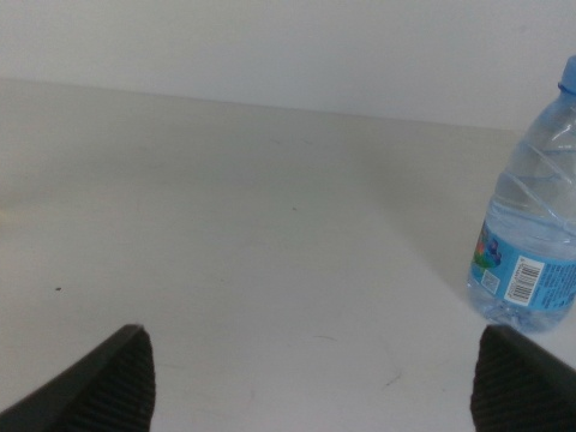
Measured from the camera, the blue-capped bottle at pixel (547, 198) is 11.8 inches away.
Looking through the camera, point (129, 199) is about 17.1 inches away.
Along the camera's viewing axis, point (42, 316) is 12.8 inches out.
From where the picture was taken, point (401, 346) is about 12.9 inches away.
